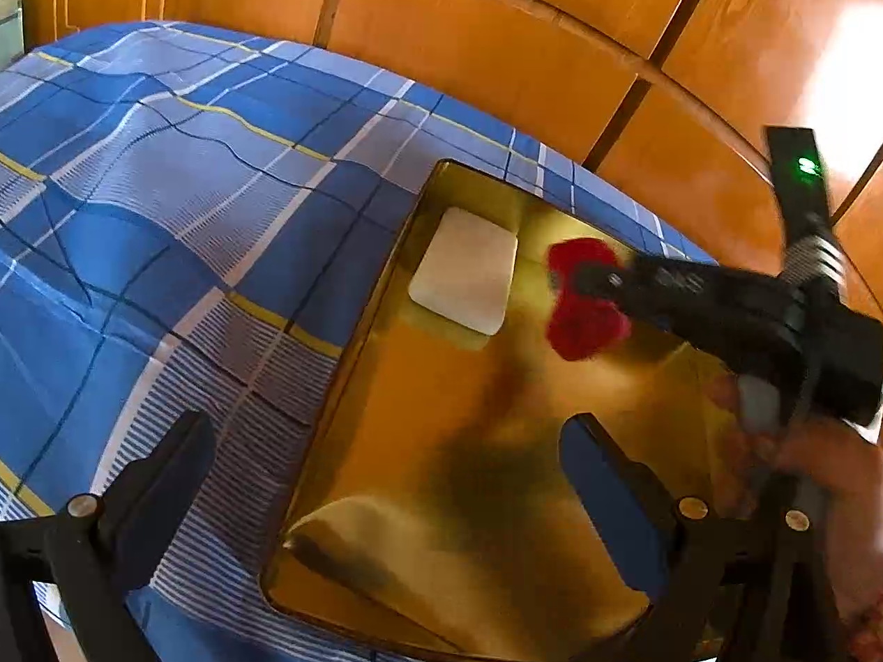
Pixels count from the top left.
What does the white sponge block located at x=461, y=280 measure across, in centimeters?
5.7 cm

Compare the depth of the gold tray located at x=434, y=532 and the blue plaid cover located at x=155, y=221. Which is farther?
the blue plaid cover

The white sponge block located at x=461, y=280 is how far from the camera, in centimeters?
25.4 cm

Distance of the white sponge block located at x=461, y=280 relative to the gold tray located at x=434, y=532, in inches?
5.6 in

